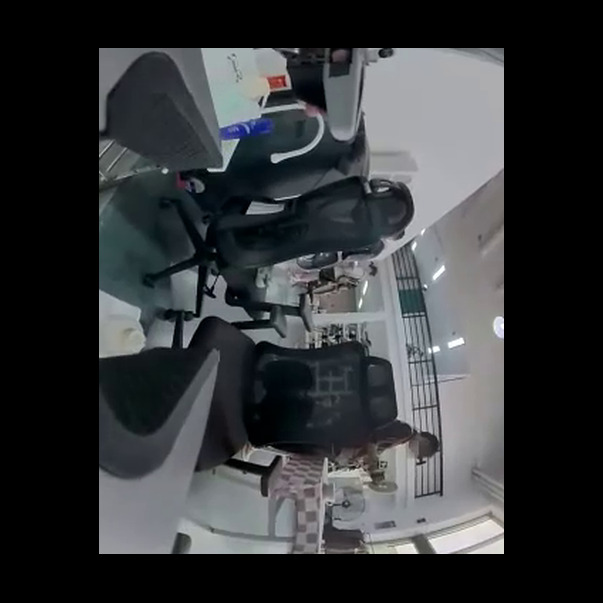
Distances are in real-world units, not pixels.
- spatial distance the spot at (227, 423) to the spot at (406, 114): 8 ft
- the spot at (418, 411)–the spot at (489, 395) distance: 7 ft
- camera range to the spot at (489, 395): 16 ft
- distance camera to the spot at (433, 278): 20 ft
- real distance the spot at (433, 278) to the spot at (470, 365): 10 ft
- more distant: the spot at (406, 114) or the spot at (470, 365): the spot at (470, 365)
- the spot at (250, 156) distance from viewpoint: 3 ft
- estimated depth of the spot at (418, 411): 17 ft
